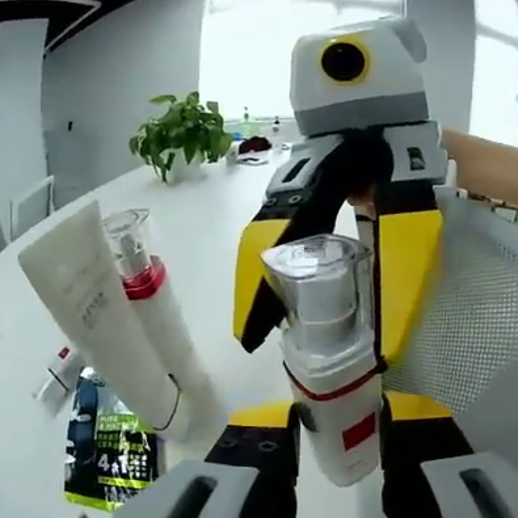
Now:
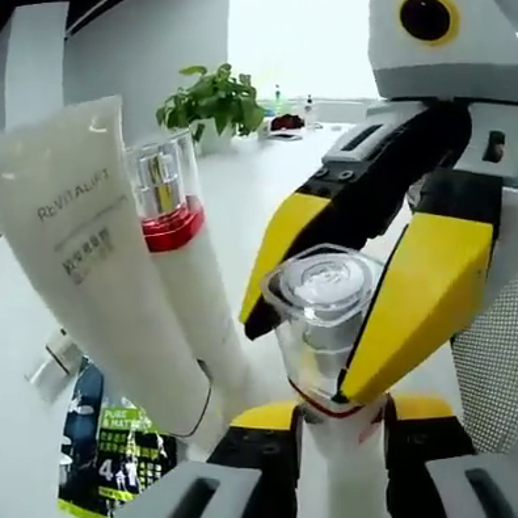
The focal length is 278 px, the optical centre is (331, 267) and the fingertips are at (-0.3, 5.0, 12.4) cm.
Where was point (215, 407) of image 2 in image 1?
[183, 408]
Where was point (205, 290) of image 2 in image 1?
[170, 323]
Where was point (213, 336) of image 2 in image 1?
[178, 355]
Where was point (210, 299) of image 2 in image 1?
[174, 329]
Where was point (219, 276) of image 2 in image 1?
[179, 312]
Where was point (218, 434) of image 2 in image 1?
[186, 431]
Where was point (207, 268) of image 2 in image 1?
[170, 307]
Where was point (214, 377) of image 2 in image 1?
[181, 386]
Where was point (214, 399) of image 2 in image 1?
[181, 402]
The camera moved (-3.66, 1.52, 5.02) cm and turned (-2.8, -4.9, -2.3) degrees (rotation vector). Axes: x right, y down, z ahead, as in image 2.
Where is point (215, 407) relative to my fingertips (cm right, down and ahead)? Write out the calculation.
Same point in image 1: (183, 408)
Lens distortion: too large to triangulate
Depth by eye ≈ 15.0 cm
Right of the camera ≈ -7.4 cm
Down from the camera ≈ 8.9 cm
From the fingertips = (right, down, depth) - fingertips = (-7.4, 8.9, 15.0) - (-0.3, 5.0, 12.4) = (-7.1, 3.9, 2.6) cm
If I closed now, would that point be between the fingertips? no
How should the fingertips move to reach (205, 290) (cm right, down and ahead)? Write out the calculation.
Same point in image 1: (170, 323)
Lens distortion: too large to triangulate
Depth by eye ≈ 13.0 cm
Right of the camera ≈ -6.4 cm
Down from the camera ≈ 1.1 cm
From the fingertips = (right, down, depth) - fingertips = (-6.4, 1.1, 13.0) - (-0.3, 5.0, 12.4) = (-6.1, -3.9, 0.6) cm
If I closed now, would that point be between the fingertips? no
